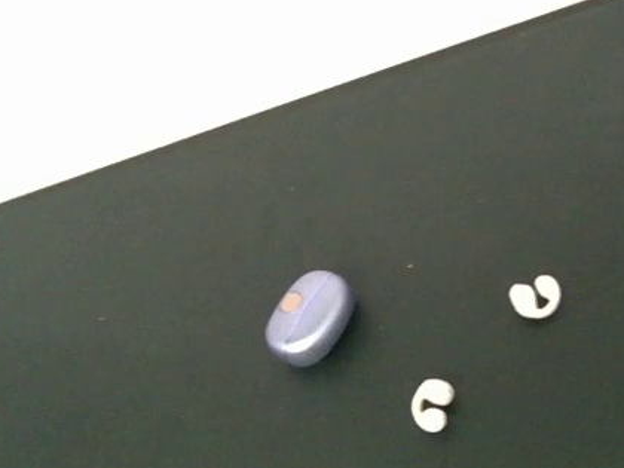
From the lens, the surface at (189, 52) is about fifty-nine centimetres away.
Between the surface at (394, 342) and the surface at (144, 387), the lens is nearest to the surface at (394, 342).
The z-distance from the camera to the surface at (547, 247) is thirty-eight centimetres.
